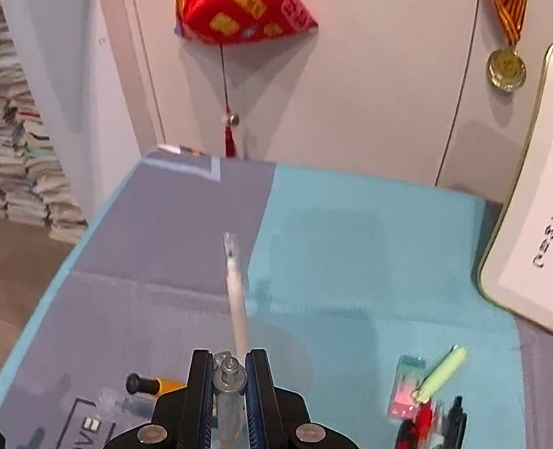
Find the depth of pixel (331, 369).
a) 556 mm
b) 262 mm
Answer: b) 262 mm
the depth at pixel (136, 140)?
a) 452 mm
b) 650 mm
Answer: b) 650 mm
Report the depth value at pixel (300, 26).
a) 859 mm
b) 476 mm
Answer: b) 476 mm
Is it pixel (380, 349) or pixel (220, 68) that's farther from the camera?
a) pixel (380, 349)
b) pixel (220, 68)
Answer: b) pixel (220, 68)
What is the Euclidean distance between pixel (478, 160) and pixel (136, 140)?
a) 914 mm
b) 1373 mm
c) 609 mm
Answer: c) 609 mm
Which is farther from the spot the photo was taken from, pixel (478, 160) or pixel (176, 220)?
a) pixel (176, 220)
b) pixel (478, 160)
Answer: b) pixel (478, 160)
